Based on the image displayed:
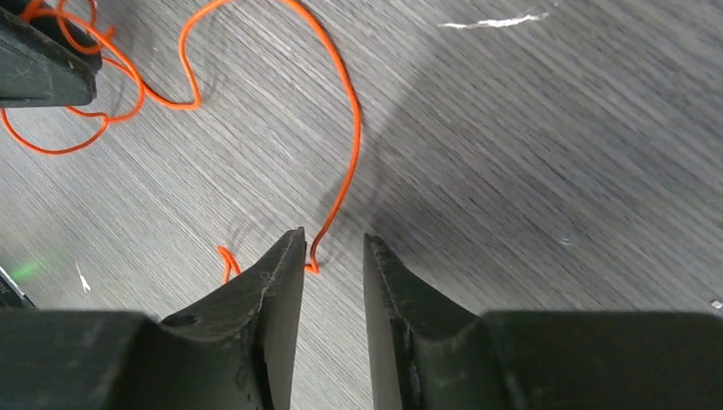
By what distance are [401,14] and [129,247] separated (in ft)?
0.645

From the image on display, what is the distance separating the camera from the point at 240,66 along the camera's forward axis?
5.85 inches

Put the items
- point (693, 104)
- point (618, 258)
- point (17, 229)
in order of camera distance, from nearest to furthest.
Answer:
1. point (693, 104)
2. point (618, 258)
3. point (17, 229)

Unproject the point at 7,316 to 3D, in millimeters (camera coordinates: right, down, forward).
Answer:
(-29, 9, 33)

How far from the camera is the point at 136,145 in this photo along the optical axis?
0.194 meters

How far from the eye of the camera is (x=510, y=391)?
0.033 metres

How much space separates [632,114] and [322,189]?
9.4cm

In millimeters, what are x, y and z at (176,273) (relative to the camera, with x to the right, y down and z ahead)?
(-96, 35, 220)

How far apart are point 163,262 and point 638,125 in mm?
213

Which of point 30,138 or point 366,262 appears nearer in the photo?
point 366,262

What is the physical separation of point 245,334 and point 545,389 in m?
0.045

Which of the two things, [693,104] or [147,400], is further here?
[693,104]

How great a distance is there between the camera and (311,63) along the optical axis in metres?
0.135

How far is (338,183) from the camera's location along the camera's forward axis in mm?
149

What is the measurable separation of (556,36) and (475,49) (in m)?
0.019

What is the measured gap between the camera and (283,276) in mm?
102

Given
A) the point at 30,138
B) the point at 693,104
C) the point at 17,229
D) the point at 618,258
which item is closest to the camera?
the point at 693,104

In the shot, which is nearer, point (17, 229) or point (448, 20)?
point (448, 20)

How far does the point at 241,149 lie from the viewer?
6.47 inches

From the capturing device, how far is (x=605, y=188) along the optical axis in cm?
11.1

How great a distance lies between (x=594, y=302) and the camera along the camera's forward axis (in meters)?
0.124

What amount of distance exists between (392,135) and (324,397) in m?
0.134

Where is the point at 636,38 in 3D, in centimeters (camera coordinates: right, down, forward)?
(6.0, -3.7, 9.6)
